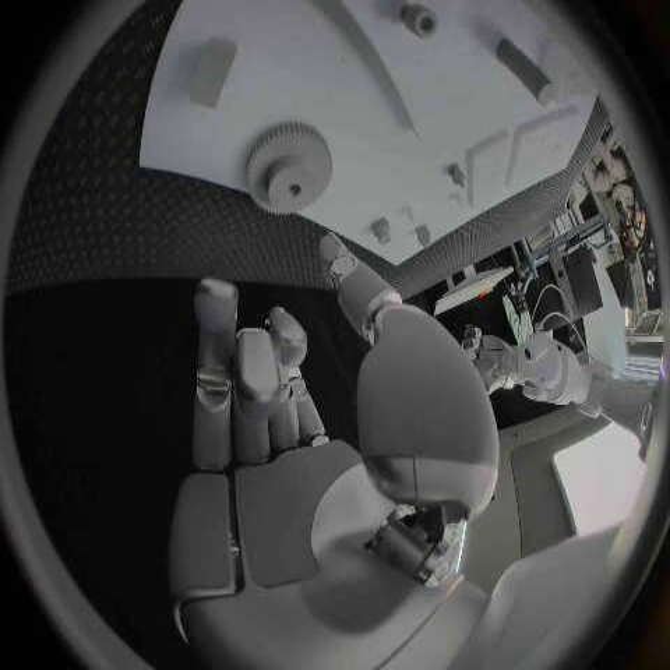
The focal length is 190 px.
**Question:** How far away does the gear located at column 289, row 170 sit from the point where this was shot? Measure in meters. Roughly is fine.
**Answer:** 0.10 m

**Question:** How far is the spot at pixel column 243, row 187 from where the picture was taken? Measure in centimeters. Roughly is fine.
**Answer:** 12 cm

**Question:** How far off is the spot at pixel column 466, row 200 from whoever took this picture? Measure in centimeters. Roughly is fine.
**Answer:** 20 cm

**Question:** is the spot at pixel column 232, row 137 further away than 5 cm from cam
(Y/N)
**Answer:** Y

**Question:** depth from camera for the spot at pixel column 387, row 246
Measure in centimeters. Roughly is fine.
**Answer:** 28 cm

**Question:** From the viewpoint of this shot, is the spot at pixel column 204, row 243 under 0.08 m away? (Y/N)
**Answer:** N

